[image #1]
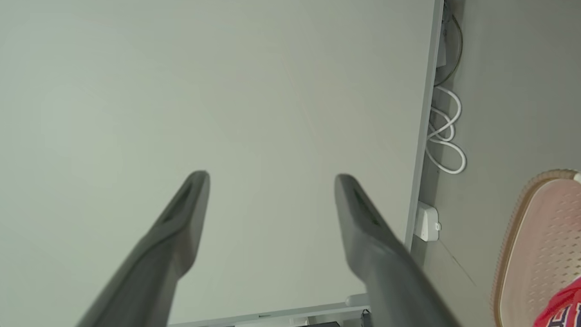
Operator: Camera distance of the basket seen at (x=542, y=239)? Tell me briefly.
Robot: Somewhere near 16.2 inches.
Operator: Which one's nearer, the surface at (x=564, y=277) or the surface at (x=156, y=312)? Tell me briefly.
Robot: That would be the surface at (x=156, y=312).
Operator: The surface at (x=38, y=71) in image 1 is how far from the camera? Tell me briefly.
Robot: I'd estimate 22.1 inches.
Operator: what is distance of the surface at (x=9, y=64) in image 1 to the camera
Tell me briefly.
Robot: Maybe 21.6 inches.
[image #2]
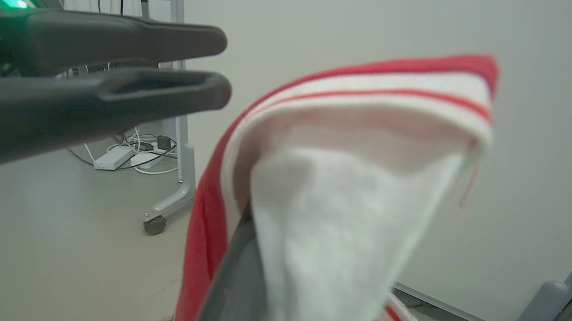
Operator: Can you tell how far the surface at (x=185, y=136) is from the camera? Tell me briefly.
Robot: The depth is 33.5 inches.
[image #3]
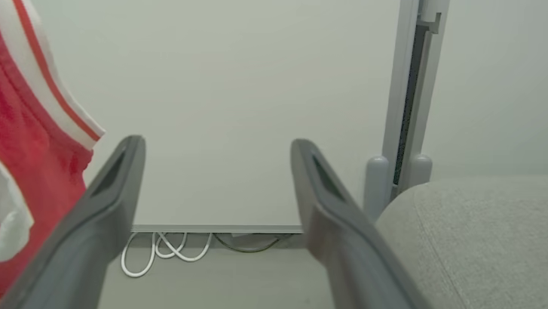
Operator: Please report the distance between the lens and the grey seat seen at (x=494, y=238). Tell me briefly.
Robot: Around 14.1 inches.
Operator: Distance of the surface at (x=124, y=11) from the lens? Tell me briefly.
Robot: Close to 22.6 inches.
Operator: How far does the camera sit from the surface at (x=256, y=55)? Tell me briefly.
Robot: 24.5 inches from the camera.
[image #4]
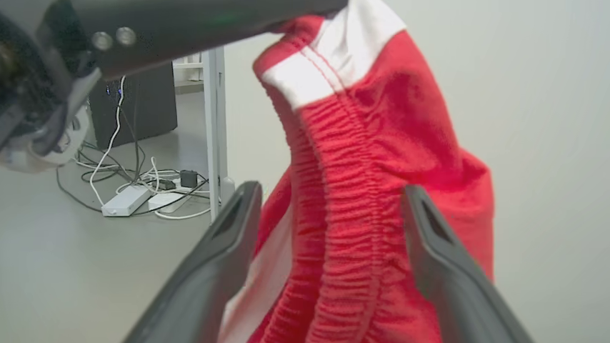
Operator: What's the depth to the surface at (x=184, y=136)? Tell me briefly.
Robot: It's 79.7 inches away.
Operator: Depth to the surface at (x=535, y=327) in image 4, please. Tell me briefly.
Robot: Roughly 23.8 inches from the viewpoint.
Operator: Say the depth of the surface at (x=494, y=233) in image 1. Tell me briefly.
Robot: About 25.7 inches from the camera.
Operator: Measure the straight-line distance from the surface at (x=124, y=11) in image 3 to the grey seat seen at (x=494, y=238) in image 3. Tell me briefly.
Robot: The distance is about 22.9 inches.
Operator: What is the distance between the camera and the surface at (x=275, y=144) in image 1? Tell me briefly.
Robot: Around 27.6 inches.
